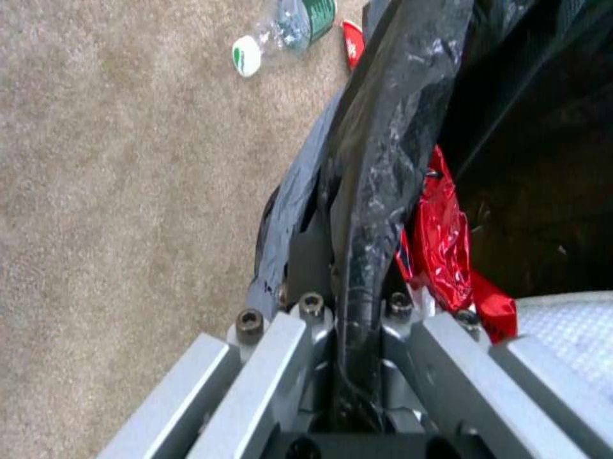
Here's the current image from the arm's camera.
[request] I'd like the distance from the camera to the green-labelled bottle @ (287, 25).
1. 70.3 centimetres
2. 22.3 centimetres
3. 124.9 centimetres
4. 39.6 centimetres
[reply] 4. 39.6 centimetres
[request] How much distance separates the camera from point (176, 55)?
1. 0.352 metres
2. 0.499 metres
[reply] 1. 0.352 metres
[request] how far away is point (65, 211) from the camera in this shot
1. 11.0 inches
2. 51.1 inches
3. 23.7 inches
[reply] 1. 11.0 inches
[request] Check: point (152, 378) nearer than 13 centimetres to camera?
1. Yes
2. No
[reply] 2. No
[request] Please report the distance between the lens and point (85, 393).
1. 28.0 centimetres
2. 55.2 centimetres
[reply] 1. 28.0 centimetres
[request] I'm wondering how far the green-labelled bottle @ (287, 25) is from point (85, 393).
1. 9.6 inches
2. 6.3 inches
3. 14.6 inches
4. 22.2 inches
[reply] 3. 14.6 inches
